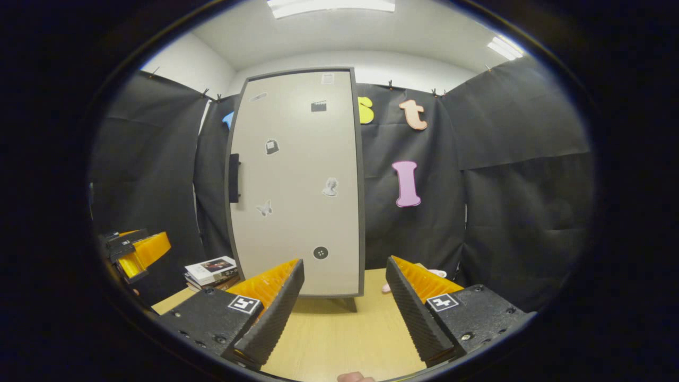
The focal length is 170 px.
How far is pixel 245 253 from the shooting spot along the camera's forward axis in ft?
1.362

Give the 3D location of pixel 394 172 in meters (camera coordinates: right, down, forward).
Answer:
(0.344, -0.164, 1.027)

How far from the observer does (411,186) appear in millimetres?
1004

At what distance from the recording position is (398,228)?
1.047 metres

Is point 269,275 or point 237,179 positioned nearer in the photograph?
point 269,275

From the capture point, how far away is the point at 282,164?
0.421m

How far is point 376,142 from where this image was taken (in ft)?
3.378

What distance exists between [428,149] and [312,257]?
3.320 ft

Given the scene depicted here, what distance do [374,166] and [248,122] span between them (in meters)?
0.791

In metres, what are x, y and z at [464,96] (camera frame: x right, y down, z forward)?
(0.859, -0.774, 0.736)

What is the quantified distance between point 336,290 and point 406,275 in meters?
0.427

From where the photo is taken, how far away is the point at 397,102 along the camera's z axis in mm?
1015

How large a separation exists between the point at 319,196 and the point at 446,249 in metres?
1.104

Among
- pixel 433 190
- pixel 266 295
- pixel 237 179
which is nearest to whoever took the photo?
pixel 266 295

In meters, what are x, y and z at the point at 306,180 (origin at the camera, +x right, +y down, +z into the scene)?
(-0.087, -0.043, 0.426)

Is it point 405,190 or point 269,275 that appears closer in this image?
point 269,275

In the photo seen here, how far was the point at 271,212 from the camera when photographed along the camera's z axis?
1.389 feet

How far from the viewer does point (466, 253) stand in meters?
0.938

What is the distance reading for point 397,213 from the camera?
104.0 cm

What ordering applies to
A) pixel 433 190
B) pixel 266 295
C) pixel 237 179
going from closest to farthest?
pixel 266 295, pixel 237 179, pixel 433 190

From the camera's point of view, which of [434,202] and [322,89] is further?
[434,202]

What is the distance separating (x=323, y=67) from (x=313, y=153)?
378 mm

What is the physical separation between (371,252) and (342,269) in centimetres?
67.6
